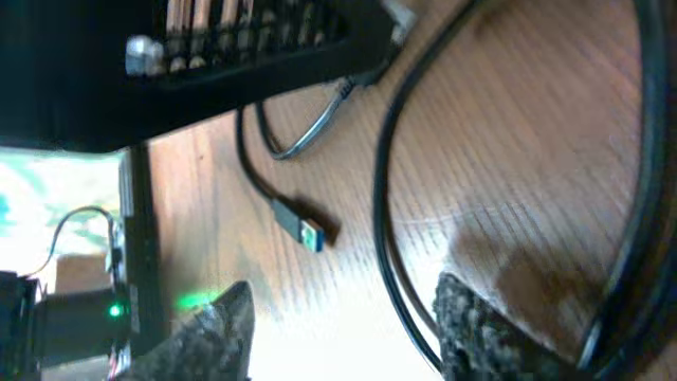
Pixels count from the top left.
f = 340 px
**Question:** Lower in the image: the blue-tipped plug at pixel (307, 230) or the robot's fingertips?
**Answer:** The robot's fingertips.

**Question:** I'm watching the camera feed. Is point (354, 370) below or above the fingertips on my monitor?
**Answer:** Below.

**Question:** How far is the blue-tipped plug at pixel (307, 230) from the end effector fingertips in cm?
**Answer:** 6.6 cm.

